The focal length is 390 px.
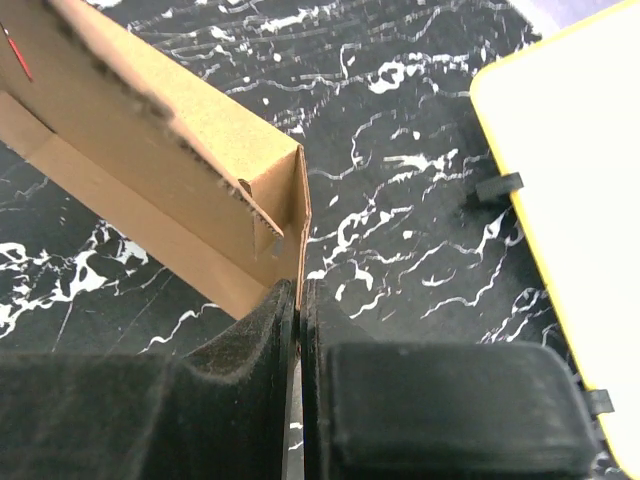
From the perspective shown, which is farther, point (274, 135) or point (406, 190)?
point (406, 190)

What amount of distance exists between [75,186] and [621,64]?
386 mm

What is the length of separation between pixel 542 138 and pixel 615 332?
138 millimetres

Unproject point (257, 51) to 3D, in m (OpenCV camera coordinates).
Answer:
(-0.054, -0.165, 0.336)

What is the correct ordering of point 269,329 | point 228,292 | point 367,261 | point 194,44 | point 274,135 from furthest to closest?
point 194,44 → point 367,261 → point 228,292 → point 274,135 → point 269,329

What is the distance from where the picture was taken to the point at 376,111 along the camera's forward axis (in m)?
0.328

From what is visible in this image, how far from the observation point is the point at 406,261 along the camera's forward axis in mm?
281

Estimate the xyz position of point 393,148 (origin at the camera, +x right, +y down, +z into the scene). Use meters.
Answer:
(0.058, -0.076, 0.316)

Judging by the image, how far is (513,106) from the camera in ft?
0.964

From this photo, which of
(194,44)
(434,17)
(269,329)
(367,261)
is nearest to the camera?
(269,329)

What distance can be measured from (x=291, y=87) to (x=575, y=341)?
0.912ft

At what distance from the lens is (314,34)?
0.351 m

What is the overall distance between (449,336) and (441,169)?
132 mm

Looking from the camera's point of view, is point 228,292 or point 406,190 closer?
point 228,292

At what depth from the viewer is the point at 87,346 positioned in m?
0.235

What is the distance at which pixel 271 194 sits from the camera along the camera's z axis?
0.472 ft

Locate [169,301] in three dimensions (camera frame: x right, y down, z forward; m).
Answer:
(-0.097, 0.037, 0.250)

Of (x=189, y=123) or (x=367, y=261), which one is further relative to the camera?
(x=367, y=261)

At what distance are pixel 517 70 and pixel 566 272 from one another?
158 millimetres

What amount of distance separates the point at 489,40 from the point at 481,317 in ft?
0.900

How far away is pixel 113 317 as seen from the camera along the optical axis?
0.796 ft

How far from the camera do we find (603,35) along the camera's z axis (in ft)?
0.912

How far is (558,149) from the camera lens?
10.80 inches
